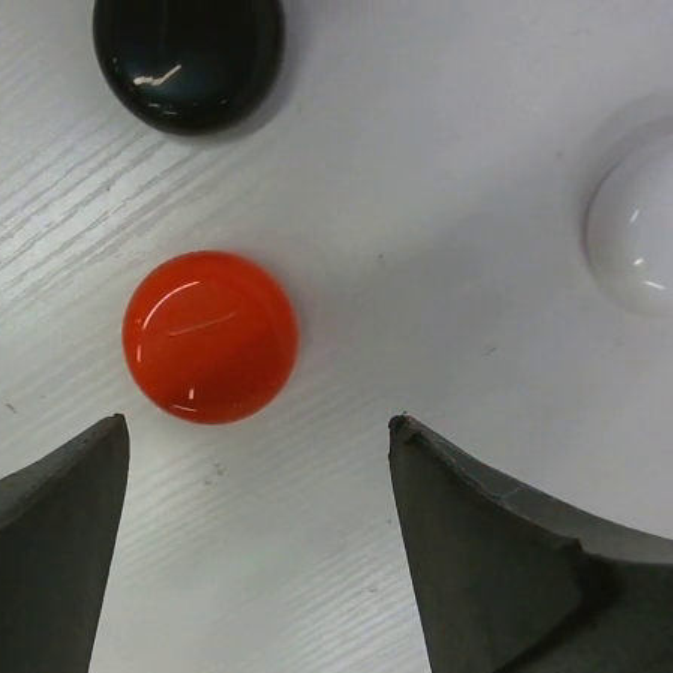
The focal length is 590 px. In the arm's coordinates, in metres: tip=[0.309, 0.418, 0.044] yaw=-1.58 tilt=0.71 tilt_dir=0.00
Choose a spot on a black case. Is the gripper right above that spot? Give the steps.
Black case: at (188, 53)
Going straight down, the gripper lands at: (258, 411)
Offset right in the image ~ -0.017 m
Offset up in the image ~ 0.093 m
Image right, in the arm's axes = (cos(yaw), sin(yaw)) = (cos(-1.58), sin(-1.58)) = (-0.009, -1.000)
Image up, in the arm's axes = (-sin(yaw), cos(yaw)) = (1.000, -0.009)
Move = offset right * image right + offset up * image up = -0.017 * (-0.009, -1.000) + 0.093 * (1.000, -0.009) = (0.093, 0.016) m
Target = tip + move = (0.309, 0.418) + (0.093, 0.016) = (0.402, 0.434) m
Length of the move = sqrt(0.093**2 + 0.016**2) = 0.094 m
Lined up (within 0.02 m)? 0.094 >= 0.02, so no
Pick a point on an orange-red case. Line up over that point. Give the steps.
Orange-red case: at (210, 336)
Going straight down, the gripper lands at: (258, 411)
Offset right in the image ~ -0.013 m
Offset up in the image ~ 0.022 m
Image right, in the arm's axes = (cos(yaw), sin(yaw)) = (cos(-1.58), sin(-1.58)) = (-0.009, -1.000)
Image up, in the arm's axes = (-sin(yaw), cos(yaw)) = (1.000, -0.009)
Move = offset right * image right + offset up * image up = -0.013 * (-0.009, -1.000) + 0.022 * (1.000, -0.009) = (0.022, 0.013) m
Target = tip + move = (0.309, 0.418) + (0.022, 0.013) = (0.331, 0.431) m
Length of the move = sqrt(0.022**2 + 0.013**2) = 0.026 m
Lined up before moving (within 0.02 m)? 0.026 >= 0.02, so no
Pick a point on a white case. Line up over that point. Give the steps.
White case: at (670, 218)
Going straight down, the gripper lands at: (258, 411)
Offset right in the image ~ 0.107 m
Offset up in the image ~ 0.054 m
Image right, in the arm's axes = (cos(yaw), sin(yaw)) = (cos(-1.58), sin(-1.58)) = (-0.009, -1.000)
Image up, in the arm's axes = (-sin(yaw), cos(yaw)) = (1.000, -0.009)
Move = offset right * image right + offset up * image up = 0.107 * (-0.009, -1.000) + 0.054 * (1.000, -0.009) = (0.053, -0.107) m
Target = tip + move = (0.309, 0.418) + (0.053, -0.107) = (0.362, 0.311) m
Length of the move = sqrt(0.053**2 + (-0.107)**2) = 0.119 m
Lined up before moving (within 0.02 m)? 0.119 >= 0.02, so no
